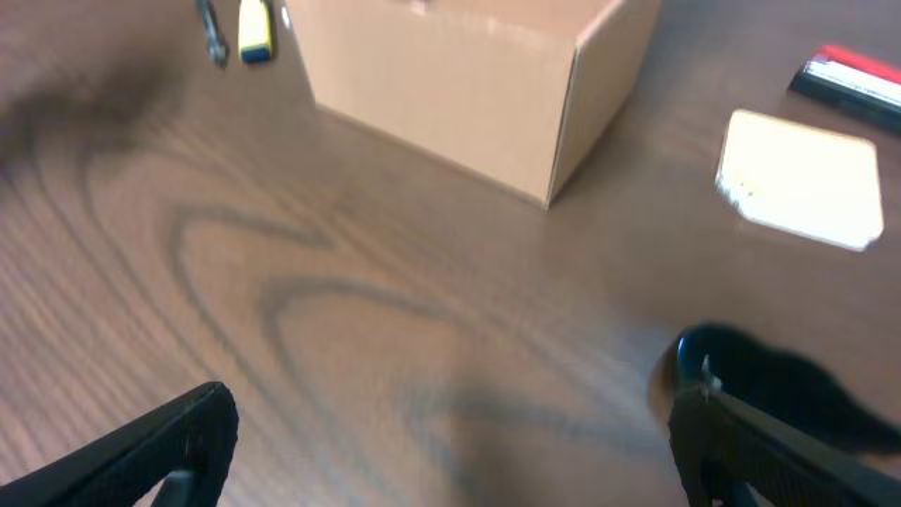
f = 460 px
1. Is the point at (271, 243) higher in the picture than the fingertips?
Yes.
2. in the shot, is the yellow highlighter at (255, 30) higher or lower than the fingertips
Higher.
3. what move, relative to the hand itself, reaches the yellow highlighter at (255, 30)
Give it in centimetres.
Left by 16.3 cm, up by 8.2 cm, forward by 35.2 cm.
